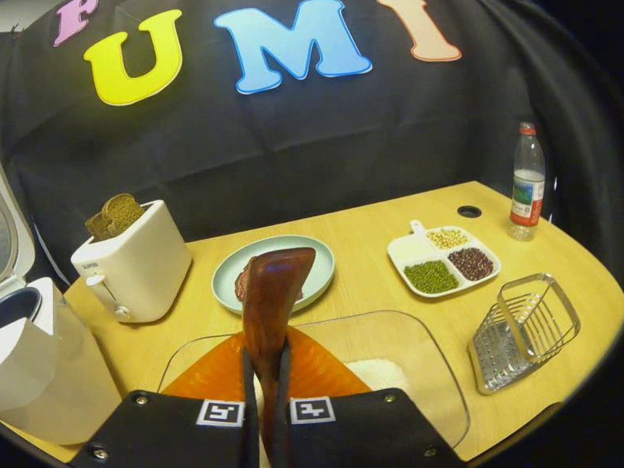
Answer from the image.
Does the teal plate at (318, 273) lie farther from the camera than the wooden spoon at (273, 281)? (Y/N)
Y.

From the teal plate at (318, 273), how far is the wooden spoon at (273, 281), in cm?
Approx. 31.6 centimeters.

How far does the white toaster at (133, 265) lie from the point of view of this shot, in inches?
Approx. 11.6 inches.

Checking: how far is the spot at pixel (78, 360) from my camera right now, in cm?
Approx. 16.3 centimeters.

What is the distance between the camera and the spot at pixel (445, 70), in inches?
Approx. 19.6 inches.

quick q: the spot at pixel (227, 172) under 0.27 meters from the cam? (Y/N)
N.

